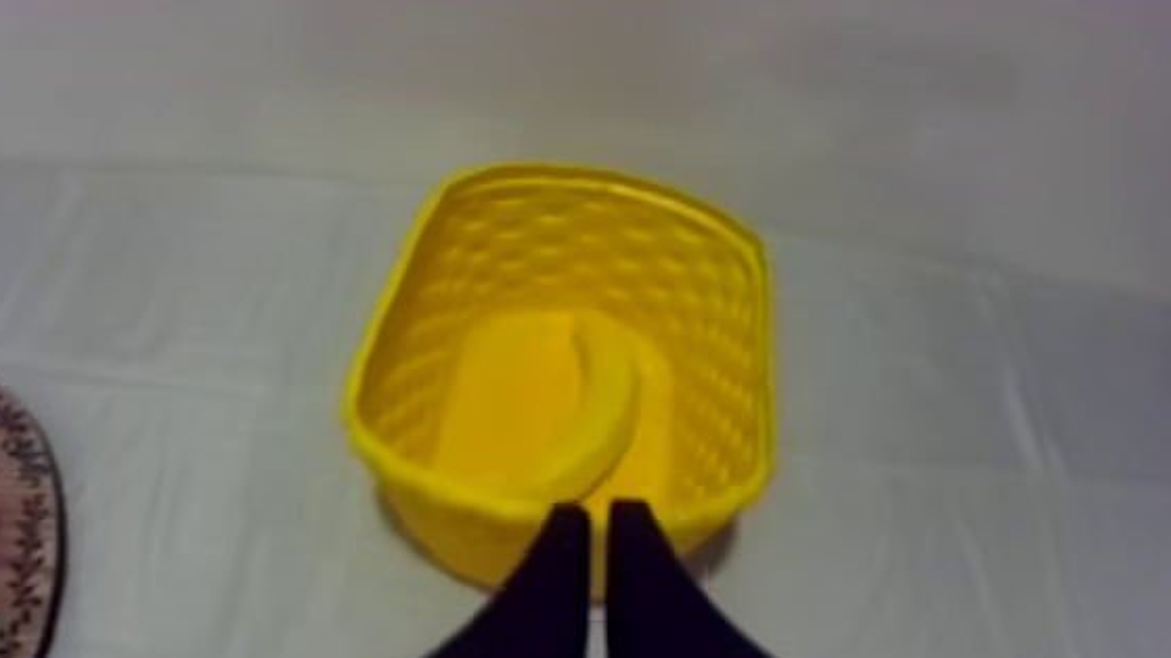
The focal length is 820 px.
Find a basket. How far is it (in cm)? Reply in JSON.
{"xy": [560, 380], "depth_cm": 45.5}
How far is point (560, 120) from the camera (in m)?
0.52
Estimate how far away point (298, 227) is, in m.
0.51
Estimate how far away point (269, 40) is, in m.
0.47
